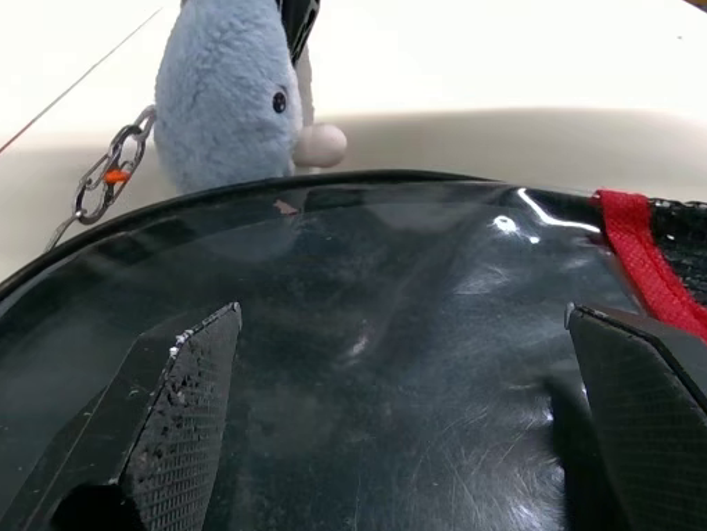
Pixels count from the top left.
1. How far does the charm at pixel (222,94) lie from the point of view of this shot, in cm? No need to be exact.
Approximately 16 centimeters.
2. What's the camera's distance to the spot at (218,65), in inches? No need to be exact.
Approximately 6 inches.
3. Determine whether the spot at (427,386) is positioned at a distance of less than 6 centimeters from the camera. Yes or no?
No.
